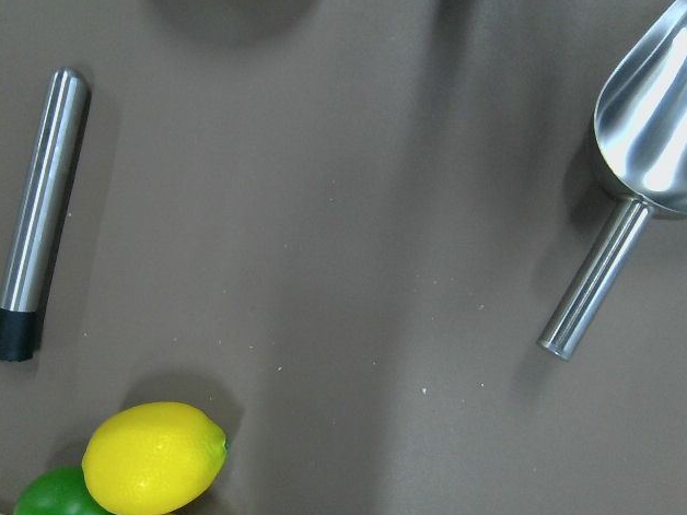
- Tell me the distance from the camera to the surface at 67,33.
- 0.370 meters.
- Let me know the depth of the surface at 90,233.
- 0.366 meters.
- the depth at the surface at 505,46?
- 0.323 meters.
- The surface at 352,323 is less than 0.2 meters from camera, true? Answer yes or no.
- No.
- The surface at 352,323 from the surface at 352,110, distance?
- 0.142 meters.
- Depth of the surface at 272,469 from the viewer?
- 0.343 meters.
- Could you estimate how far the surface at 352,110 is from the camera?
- 0.338 meters.
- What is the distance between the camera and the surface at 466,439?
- 0.325 meters.
